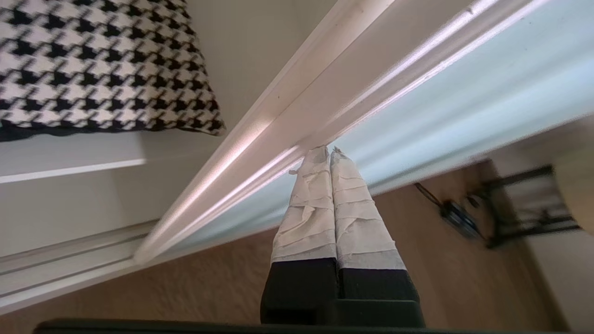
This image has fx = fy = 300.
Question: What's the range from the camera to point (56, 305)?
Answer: 69.9 cm

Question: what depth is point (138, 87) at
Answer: 30.2 cm

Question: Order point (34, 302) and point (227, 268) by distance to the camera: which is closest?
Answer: point (34, 302)

